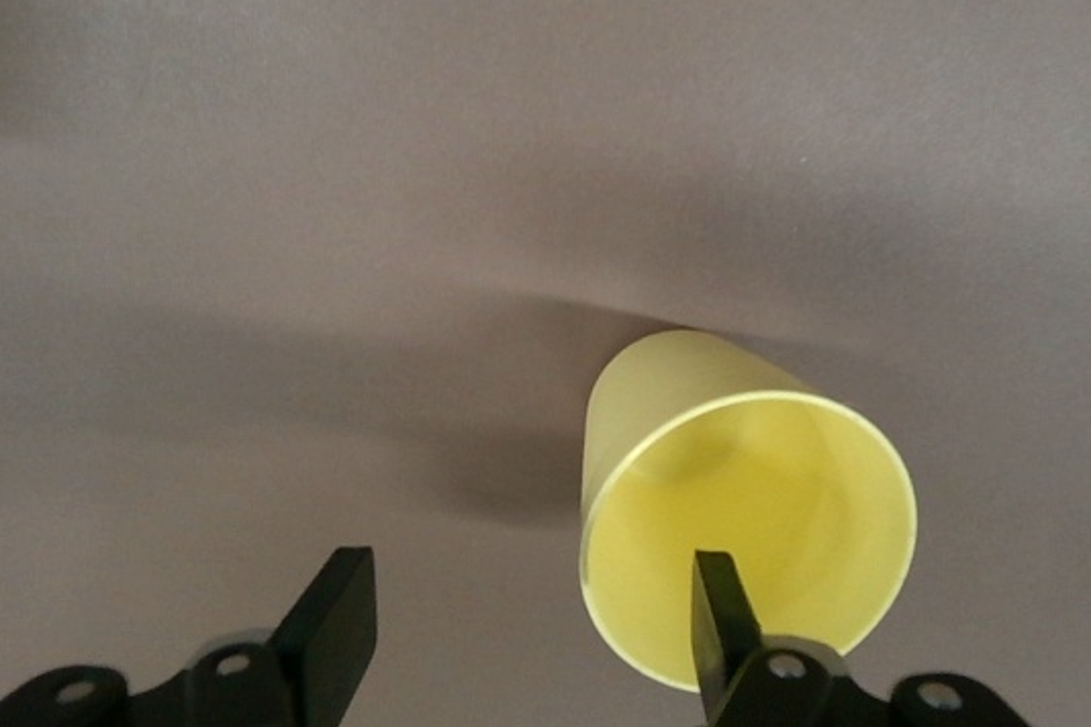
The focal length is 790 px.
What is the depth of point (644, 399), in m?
0.19
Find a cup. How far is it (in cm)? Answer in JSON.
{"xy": [712, 452], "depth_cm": 24.6}
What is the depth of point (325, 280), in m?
0.23
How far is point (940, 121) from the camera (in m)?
0.23
